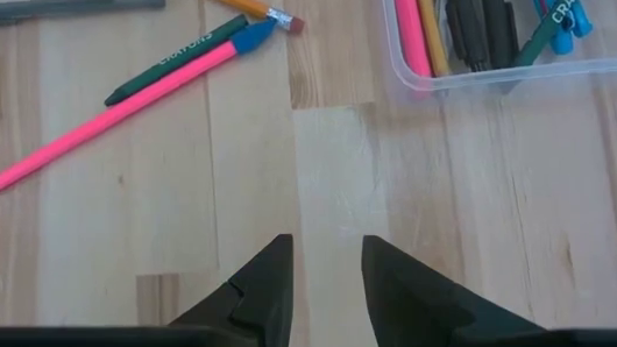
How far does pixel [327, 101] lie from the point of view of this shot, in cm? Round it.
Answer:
It's 20 cm away.
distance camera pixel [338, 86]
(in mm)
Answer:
The camera is 204 mm from pixel [338, 86].
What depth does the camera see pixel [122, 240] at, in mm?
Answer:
193 mm from the camera.
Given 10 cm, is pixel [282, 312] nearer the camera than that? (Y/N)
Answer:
Y.
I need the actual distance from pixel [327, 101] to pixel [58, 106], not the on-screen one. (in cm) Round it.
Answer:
I get 15 cm.
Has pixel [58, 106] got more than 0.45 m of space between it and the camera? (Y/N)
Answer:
N.
